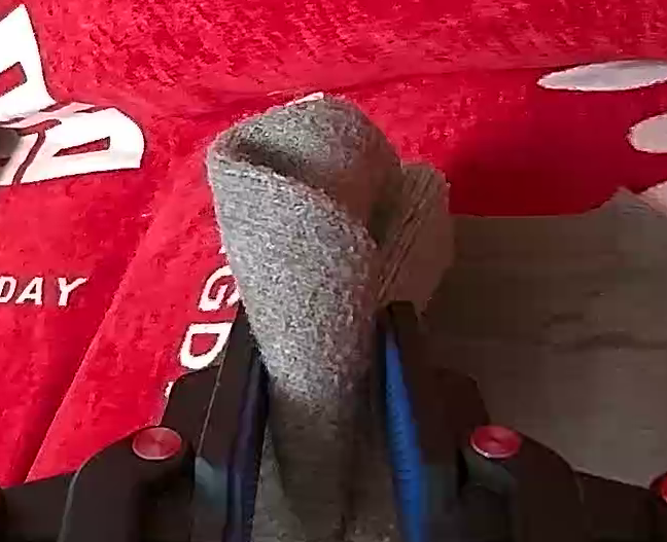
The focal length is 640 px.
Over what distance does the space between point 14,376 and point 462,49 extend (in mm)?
407

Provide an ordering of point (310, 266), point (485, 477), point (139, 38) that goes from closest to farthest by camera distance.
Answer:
1. point (485, 477)
2. point (310, 266)
3. point (139, 38)

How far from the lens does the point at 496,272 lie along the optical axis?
9.77 inches

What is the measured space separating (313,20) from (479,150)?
0.099m

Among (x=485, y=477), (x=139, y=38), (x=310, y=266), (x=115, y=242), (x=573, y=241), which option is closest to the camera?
(x=485, y=477)

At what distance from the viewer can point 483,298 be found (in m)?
0.247

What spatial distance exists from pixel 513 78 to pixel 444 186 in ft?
0.608

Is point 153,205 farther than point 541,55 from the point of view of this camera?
Yes

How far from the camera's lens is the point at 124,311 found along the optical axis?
40.1cm

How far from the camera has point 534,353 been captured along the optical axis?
8.80 inches

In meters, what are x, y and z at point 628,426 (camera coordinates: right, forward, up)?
(0.096, 0.190, -0.055)

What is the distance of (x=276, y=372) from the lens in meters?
0.110

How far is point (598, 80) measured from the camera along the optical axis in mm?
274

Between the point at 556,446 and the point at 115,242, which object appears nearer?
the point at 556,446

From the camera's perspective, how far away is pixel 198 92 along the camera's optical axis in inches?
14.42

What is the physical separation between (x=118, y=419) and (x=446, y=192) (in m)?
0.265

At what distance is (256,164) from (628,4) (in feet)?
0.552

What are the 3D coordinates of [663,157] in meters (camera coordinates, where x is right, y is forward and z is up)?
(0.136, 0.233, 0.042)

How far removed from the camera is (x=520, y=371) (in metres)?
0.224

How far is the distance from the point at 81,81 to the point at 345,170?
345 millimetres

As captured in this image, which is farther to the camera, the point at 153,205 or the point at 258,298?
the point at 153,205

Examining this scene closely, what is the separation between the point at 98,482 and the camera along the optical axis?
0.074 m

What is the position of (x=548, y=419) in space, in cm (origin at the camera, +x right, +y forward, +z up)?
(7.4, 20.9, -5.4)
